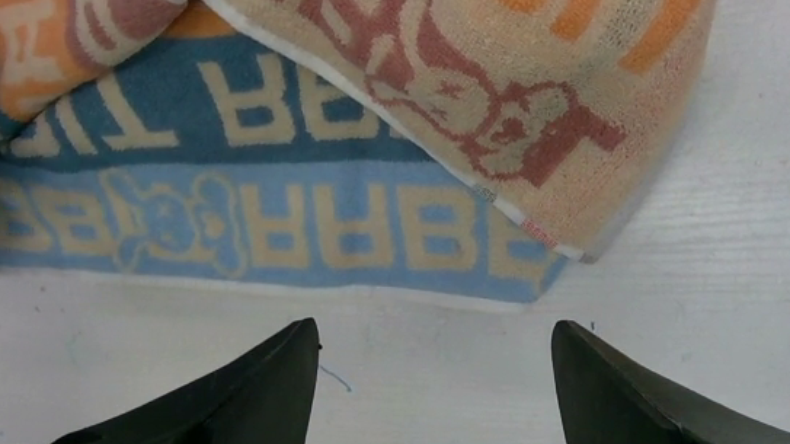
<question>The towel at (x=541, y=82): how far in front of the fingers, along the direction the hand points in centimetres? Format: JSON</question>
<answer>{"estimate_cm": 9.5}</answer>
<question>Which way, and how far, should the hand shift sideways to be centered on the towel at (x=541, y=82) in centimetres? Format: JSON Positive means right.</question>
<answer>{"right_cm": 3.7}</answer>
